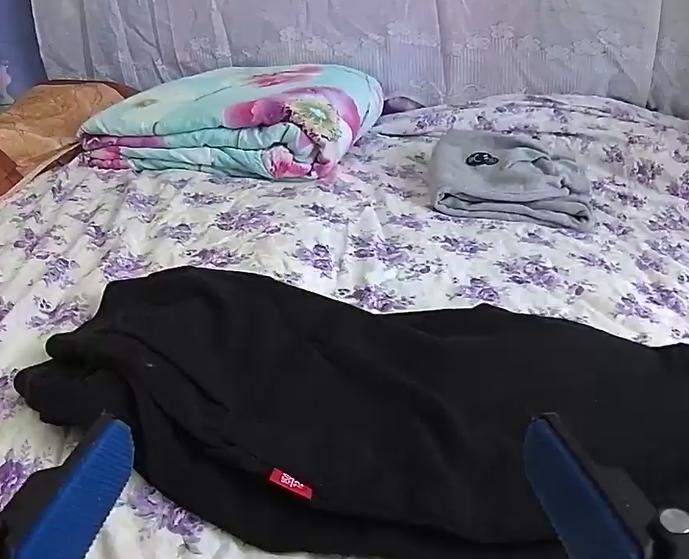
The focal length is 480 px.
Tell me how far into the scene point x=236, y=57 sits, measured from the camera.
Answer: Depth: 975 millimetres.
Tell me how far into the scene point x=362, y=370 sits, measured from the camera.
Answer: Depth: 290 millimetres.
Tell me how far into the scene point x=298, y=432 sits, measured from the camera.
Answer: Depth: 242 millimetres.
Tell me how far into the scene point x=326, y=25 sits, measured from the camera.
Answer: Depth: 914 millimetres.
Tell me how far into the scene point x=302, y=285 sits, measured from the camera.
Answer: Depth: 408 millimetres.
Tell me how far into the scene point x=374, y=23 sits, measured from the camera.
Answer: Depth: 902 millimetres.
